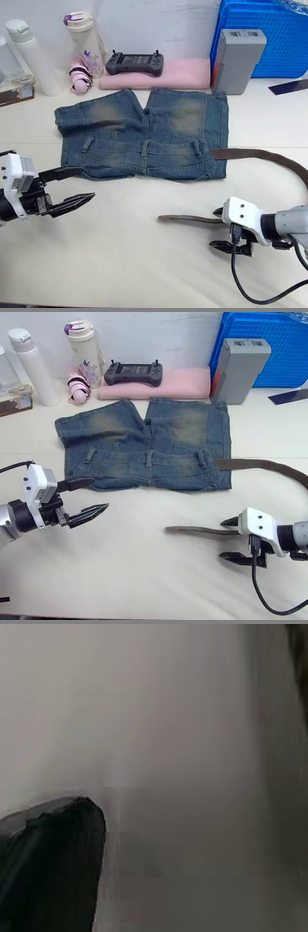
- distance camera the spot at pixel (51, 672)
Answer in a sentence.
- In camera coordinates, the spot at pixel (51, 672) has a depth of 4.5 inches.
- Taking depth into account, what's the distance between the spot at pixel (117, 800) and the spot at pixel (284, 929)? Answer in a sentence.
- The direct distance between the spot at pixel (117, 800) and the spot at pixel (284, 929) works out to 1.5 inches.
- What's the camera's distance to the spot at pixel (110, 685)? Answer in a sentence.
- The distance from the camera to the spot at pixel (110, 685) is 4.3 inches.
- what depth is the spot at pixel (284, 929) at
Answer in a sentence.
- The estimated depth of the spot at pixel (284, 929) from the camera is 3.6 inches.
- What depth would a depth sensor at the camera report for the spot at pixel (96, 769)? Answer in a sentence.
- The photo places the spot at pixel (96, 769) at a depth of 4.2 inches.
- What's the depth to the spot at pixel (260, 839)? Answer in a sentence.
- By my estimate, the spot at pixel (260, 839) is 3.7 inches from the camera.
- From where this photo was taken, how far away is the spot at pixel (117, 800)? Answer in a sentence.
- Along the camera's viewing axis, the spot at pixel (117, 800) is 4.1 inches out.
